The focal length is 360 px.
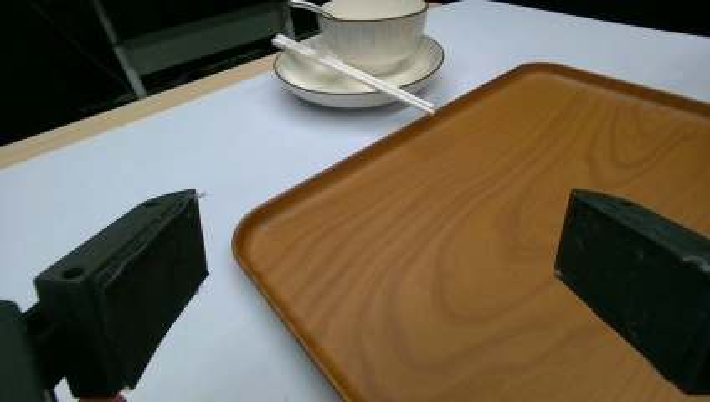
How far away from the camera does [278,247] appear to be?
0.224 m

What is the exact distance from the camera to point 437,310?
18.8 centimetres

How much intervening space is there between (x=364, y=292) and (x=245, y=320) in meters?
0.067

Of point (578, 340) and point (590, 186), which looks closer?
point (578, 340)

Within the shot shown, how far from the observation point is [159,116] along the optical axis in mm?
373

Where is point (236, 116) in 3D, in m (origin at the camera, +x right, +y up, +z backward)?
(-0.117, 0.085, -0.365)

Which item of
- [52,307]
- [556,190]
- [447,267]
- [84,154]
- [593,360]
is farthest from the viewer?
[84,154]

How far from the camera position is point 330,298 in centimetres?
19.6

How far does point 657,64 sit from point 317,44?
384 millimetres

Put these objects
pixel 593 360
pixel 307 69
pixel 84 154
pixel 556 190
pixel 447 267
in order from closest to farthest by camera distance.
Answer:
pixel 593 360
pixel 447 267
pixel 556 190
pixel 84 154
pixel 307 69

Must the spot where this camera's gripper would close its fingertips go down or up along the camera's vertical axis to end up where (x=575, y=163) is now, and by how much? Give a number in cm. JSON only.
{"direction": "up", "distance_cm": 3.5}

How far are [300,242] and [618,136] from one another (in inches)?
10.68

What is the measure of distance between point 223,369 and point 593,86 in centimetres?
40.3

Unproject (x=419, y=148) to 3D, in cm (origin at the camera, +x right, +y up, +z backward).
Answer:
(5.4, 4.3, -29.6)

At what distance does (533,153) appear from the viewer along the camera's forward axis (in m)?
0.283

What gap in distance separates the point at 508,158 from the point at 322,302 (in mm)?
183

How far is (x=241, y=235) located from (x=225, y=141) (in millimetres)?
137

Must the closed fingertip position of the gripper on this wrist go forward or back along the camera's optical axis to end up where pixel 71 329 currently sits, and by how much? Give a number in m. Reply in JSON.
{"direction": "back", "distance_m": 0.056}

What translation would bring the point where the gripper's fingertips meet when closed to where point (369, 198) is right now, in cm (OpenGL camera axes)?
(0.0, 0.8, -14.1)

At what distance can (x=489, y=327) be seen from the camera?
0.179m

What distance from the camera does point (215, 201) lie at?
0.266 meters

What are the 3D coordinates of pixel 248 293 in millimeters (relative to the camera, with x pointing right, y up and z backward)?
(-61, -54, -210)

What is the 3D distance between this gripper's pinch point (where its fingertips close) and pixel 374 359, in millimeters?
90

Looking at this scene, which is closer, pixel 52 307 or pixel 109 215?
pixel 52 307

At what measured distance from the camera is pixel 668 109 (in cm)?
31.7

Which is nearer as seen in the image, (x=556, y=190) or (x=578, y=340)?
(x=578, y=340)

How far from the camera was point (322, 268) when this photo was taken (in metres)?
0.211
